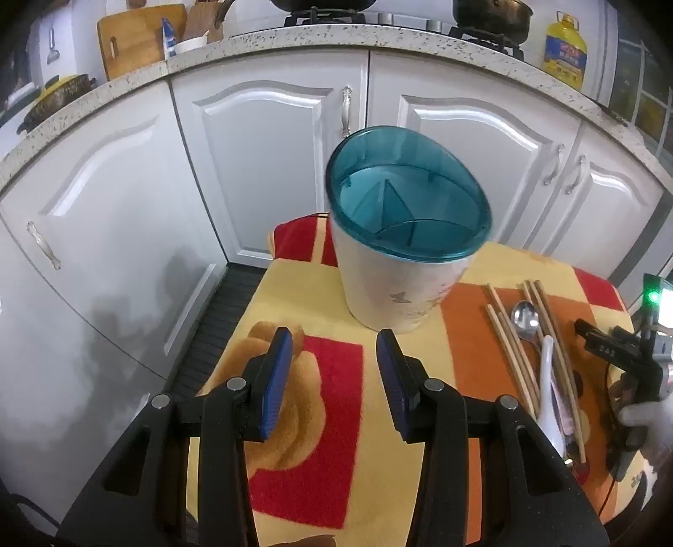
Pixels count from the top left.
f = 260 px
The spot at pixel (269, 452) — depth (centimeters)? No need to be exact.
16
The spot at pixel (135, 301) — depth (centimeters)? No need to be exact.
48
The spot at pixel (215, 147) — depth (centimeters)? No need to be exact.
53
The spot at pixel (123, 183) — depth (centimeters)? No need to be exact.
38
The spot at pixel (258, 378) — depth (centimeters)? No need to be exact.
8
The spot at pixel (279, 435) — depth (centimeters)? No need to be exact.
17
